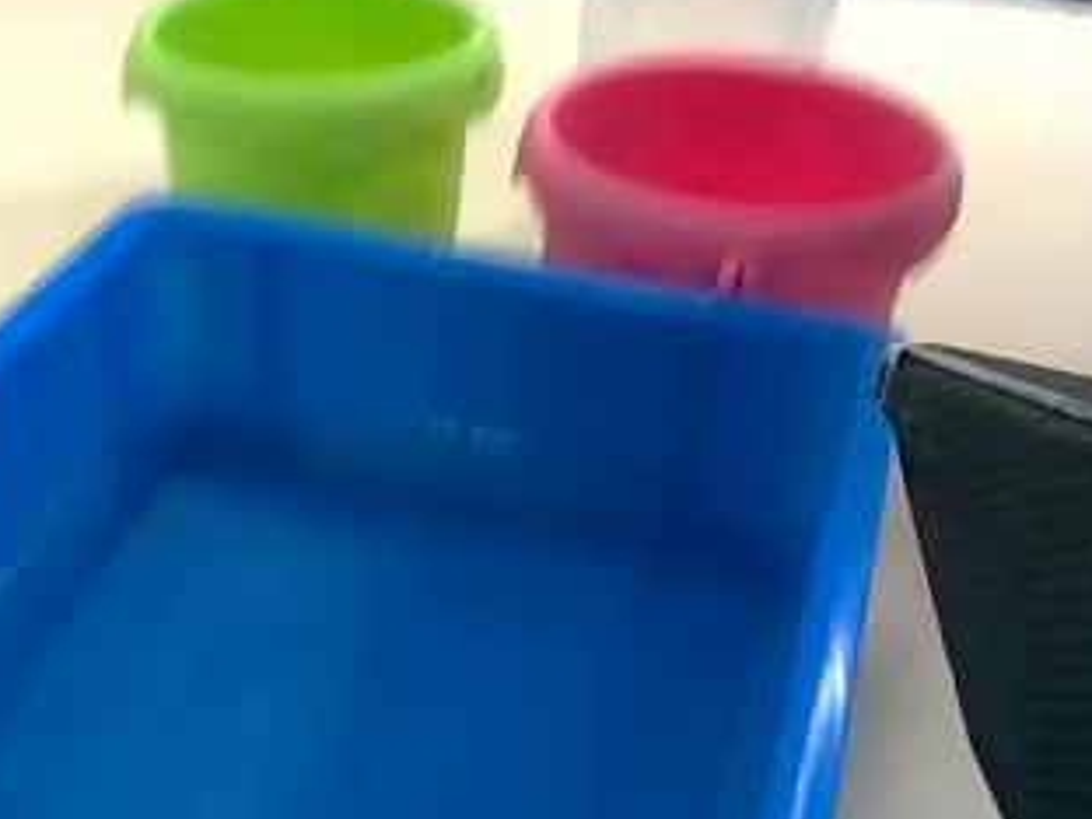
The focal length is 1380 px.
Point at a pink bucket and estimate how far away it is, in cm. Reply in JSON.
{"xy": [754, 176], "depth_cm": 40.1}
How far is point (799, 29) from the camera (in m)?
0.477
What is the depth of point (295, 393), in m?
0.354
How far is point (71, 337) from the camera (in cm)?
31.7
